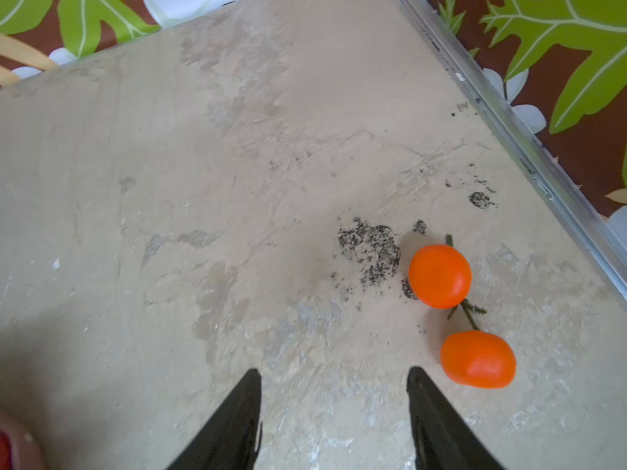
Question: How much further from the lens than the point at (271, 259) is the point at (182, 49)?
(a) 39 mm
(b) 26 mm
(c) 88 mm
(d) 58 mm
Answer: c

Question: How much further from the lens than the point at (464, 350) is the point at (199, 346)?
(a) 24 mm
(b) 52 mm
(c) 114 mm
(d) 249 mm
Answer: b

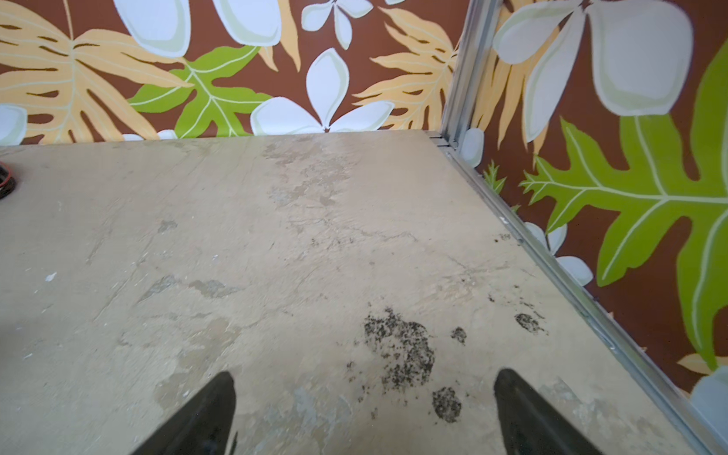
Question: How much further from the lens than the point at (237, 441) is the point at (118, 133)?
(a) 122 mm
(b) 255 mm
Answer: b

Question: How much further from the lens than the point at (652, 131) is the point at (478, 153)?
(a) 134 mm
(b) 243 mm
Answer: b

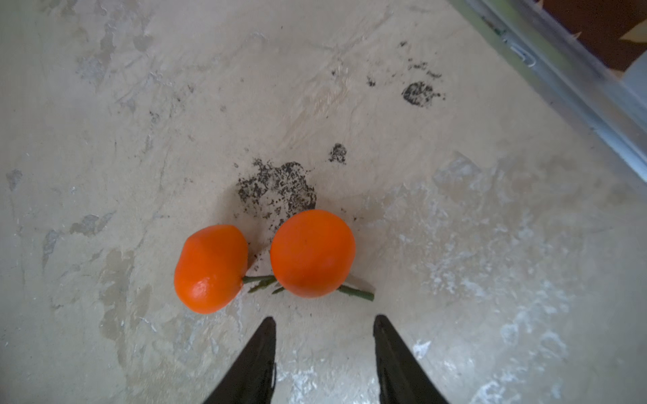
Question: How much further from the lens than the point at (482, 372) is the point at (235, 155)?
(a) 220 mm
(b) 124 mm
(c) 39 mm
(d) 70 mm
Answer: c

